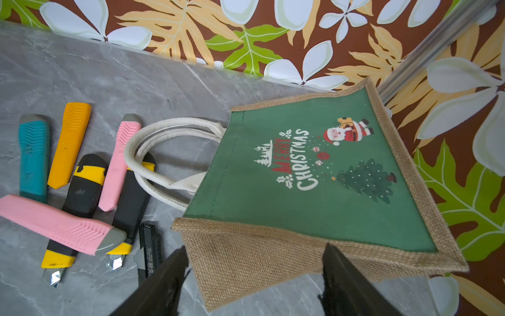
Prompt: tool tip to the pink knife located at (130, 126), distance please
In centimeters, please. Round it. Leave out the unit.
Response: 32

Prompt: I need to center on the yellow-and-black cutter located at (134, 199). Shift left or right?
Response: left

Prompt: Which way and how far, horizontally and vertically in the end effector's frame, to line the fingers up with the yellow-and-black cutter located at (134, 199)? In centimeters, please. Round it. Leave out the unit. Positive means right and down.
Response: (-17, 8)

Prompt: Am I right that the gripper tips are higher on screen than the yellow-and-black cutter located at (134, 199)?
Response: no

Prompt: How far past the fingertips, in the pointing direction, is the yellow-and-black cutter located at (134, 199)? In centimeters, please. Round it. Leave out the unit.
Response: 14

